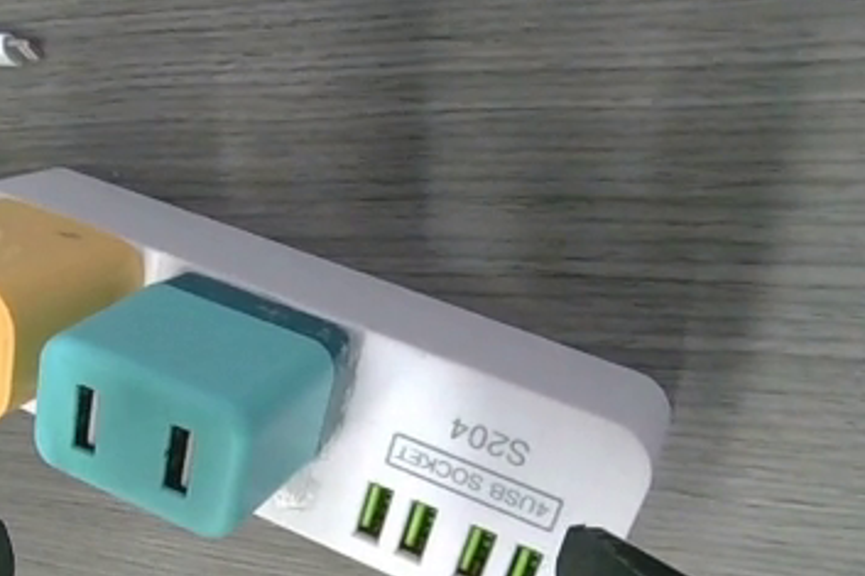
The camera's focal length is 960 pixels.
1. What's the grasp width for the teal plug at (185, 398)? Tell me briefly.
5.0 cm, roughly.
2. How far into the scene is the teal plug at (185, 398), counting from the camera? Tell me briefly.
Close to 14.7 cm.
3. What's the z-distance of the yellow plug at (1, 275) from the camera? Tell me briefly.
Roughly 16.4 cm from the viewpoint.
